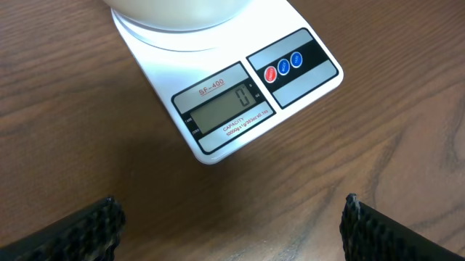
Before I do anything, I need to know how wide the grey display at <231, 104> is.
0.020 m

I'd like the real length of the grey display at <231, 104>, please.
0.051 m

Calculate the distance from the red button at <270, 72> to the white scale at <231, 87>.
0.037 m

